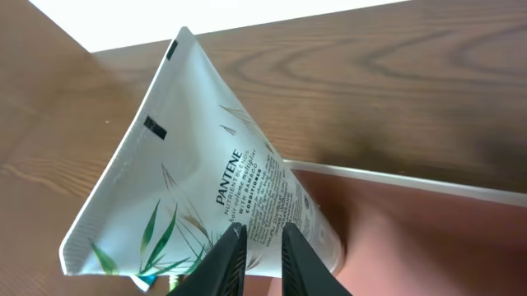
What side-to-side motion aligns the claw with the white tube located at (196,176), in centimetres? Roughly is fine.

2 centimetres left

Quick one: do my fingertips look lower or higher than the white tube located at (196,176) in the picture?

lower

